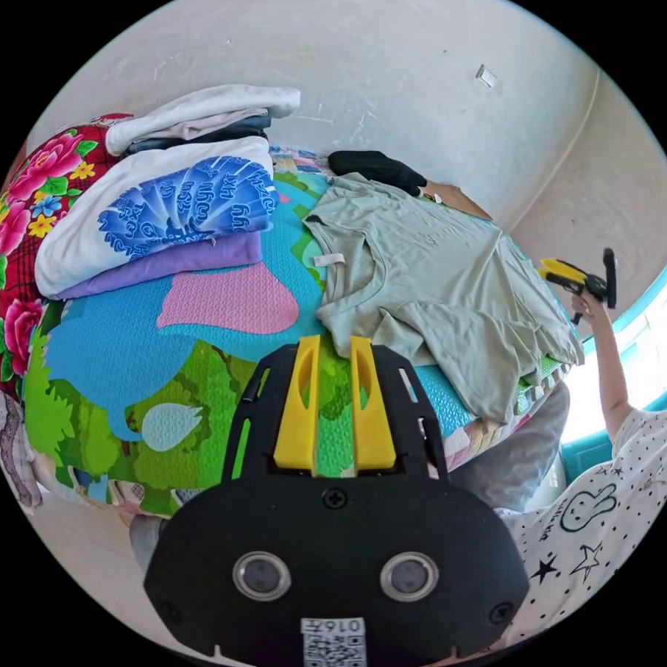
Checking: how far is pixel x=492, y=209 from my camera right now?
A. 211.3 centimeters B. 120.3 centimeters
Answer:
B.
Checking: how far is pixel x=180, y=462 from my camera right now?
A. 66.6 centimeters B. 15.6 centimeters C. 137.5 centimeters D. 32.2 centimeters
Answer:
B.
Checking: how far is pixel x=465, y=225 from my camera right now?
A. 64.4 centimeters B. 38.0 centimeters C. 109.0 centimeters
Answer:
A.
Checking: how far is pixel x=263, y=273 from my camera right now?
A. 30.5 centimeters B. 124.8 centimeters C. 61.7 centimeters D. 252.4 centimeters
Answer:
A.
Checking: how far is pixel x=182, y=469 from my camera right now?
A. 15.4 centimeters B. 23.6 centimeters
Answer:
A.
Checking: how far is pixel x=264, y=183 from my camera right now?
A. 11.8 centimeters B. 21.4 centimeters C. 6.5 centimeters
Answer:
B.
